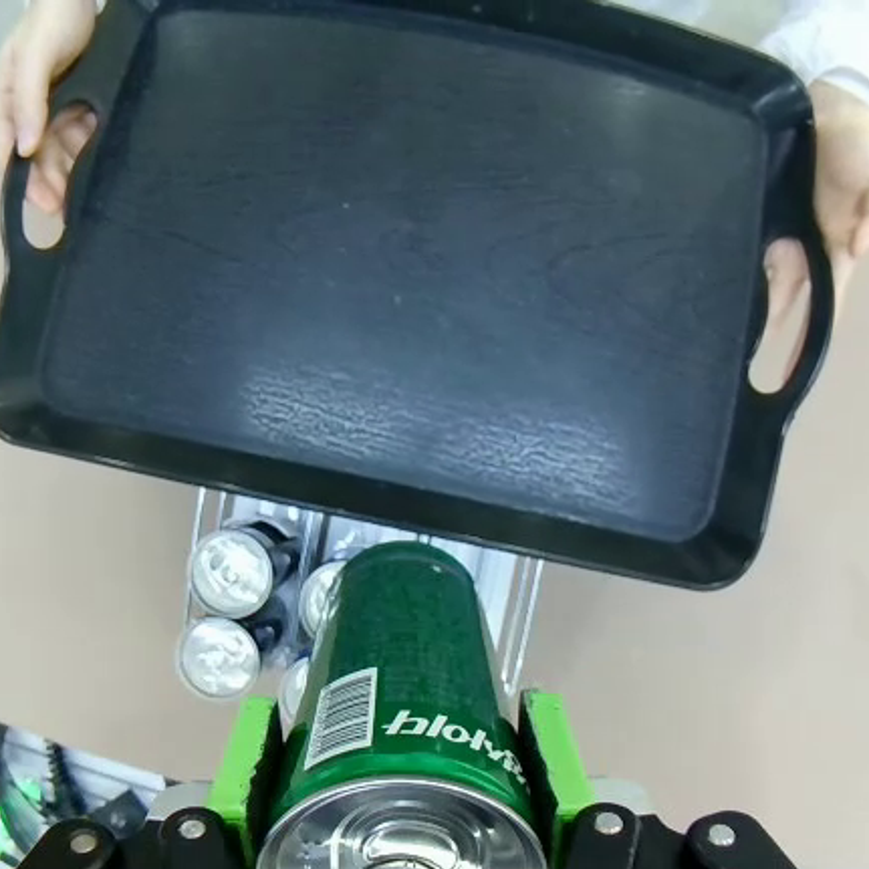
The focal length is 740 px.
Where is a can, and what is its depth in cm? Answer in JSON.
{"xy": [402, 855], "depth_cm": 11.1}
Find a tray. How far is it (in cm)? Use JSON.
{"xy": [410, 263], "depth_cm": 34.2}
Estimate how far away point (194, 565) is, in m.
0.42
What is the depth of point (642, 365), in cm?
34.5
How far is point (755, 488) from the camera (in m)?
0.33
